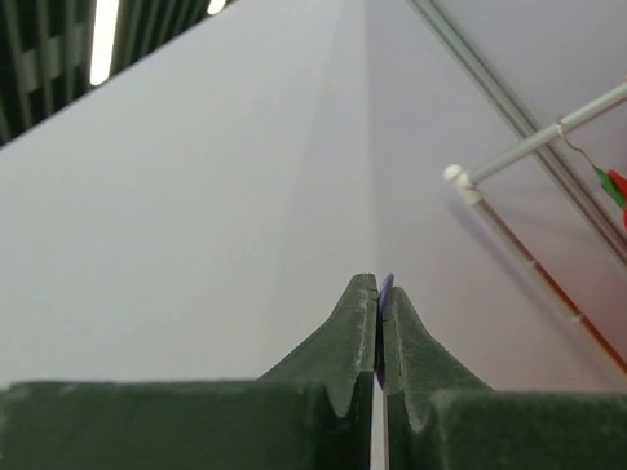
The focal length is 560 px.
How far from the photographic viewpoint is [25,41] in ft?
9.137

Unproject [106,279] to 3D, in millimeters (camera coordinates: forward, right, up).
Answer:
(634, -220, -48)

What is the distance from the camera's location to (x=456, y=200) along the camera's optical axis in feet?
2.737

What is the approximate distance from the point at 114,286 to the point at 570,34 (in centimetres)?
68.0

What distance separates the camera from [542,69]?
0.813 meters

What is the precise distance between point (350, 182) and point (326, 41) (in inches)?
8.39

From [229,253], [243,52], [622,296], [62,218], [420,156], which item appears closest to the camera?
[62,218]

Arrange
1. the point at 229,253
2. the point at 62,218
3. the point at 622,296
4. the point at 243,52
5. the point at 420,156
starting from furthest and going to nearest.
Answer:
the point at 622,296
the point at 420,156
the point at 243,52
the point at 229,253
the point at 62,218

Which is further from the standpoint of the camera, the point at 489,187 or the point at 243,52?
the point at 489,187

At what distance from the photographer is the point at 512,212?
34.09 inches

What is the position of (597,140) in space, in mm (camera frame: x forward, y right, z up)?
(822, 445, 149)

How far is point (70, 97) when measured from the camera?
11.144ft

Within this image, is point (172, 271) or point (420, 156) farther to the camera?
point (420, 156)

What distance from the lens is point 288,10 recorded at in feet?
2.605

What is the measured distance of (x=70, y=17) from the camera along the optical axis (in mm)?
2855

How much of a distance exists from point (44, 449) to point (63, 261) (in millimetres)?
638

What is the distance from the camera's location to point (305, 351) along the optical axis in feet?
0.318

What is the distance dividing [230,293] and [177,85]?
265 millimetres

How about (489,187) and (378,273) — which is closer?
(378,273)

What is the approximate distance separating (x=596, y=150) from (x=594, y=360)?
1.124 feet

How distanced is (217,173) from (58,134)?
0.176m

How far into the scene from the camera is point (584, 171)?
35.16 inches

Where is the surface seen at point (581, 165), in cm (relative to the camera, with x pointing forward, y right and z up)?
(89.1, 45.2, 11.7)
